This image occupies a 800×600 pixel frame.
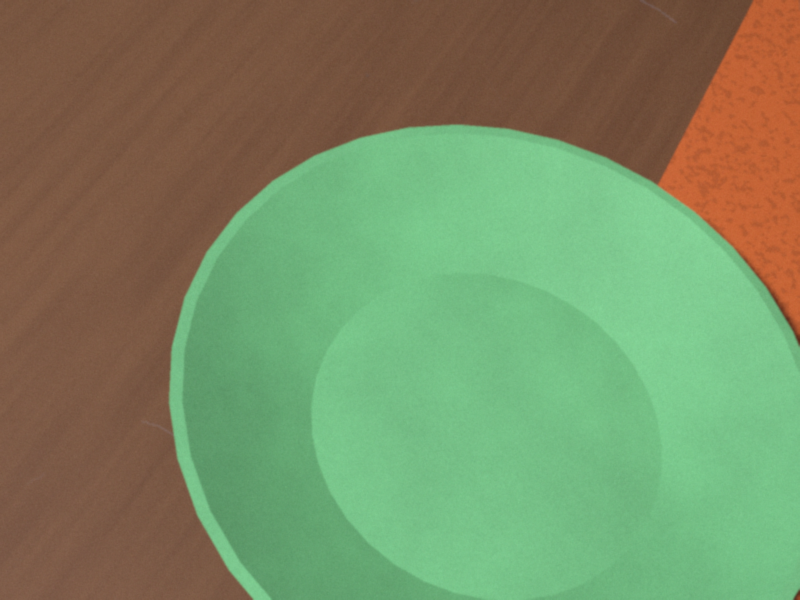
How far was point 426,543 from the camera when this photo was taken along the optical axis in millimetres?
320

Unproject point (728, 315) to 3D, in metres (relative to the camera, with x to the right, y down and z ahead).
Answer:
(0.089, 0.004, 0.355)

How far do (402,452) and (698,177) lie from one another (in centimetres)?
13.9

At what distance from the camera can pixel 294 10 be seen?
1.346 feet

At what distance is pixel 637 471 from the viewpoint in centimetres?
34.1

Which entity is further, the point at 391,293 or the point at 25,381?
the point at 391,293

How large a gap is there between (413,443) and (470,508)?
0.072ft

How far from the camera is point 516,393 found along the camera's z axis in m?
0.347

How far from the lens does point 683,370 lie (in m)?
0.355

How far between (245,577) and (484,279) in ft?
0.383

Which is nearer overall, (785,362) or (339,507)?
(339,507)

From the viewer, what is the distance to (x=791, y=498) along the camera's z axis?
0.326 m

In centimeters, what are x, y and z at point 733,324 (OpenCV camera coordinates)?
(9.0, 0.7, 35.4)

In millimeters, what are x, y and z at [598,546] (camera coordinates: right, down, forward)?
(50, 62, 328)

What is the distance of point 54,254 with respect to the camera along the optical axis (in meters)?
0.349

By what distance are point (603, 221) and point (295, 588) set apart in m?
0.139

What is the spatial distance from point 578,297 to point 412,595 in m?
0.101

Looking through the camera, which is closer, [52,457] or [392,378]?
[52,457]

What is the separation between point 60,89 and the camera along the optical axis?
0.378 metres

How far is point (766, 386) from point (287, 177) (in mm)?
137

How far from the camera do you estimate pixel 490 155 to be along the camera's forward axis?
1.199ft
